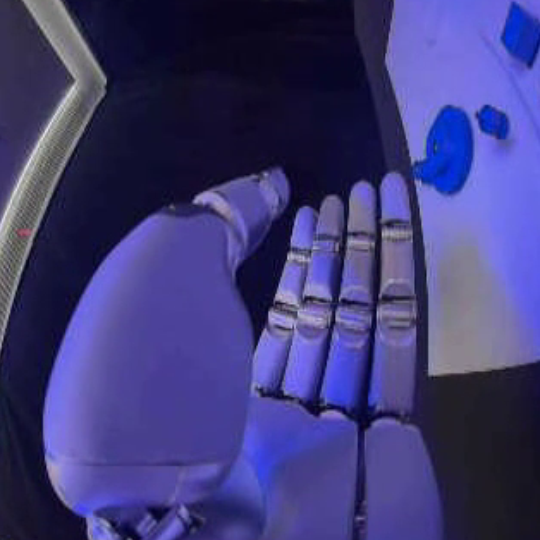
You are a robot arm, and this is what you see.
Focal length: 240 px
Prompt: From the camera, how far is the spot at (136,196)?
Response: 86.1 centimetres

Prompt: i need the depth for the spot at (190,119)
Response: 90.1 centimetres

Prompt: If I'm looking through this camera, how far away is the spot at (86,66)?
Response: 101.3 centimetres

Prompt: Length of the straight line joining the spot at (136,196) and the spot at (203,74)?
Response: 58.6 centimetres

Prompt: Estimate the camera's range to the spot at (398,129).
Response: 32.1 centimetres

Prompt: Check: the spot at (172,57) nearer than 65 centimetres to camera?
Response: No

